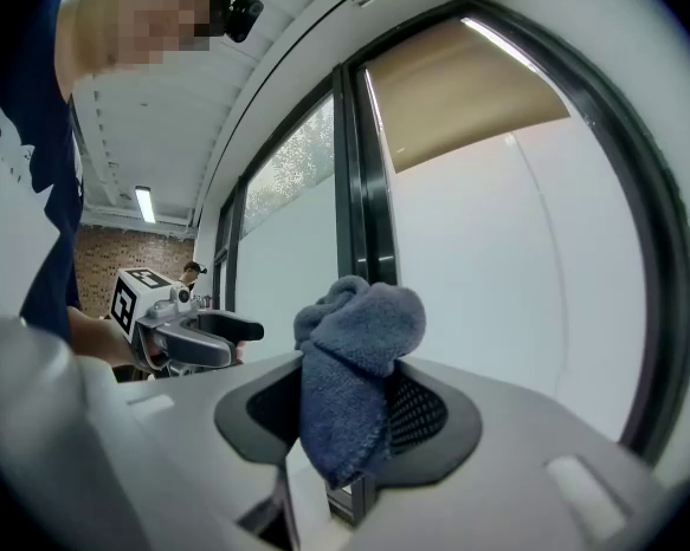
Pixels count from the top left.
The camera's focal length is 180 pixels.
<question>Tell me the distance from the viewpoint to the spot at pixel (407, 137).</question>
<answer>469 millimetres.</answer>
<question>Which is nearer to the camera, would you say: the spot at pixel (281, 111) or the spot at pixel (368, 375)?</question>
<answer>The spot at pixel (368, 375).</answer>
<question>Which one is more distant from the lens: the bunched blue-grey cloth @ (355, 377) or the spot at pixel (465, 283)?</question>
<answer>The spot at pixel (465, 283).</answer>
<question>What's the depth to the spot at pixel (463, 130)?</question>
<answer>358 millimetres.</answer>
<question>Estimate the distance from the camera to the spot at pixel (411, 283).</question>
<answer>489 millimetres.</answer>
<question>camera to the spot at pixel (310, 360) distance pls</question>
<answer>89 millimetres.</answer>
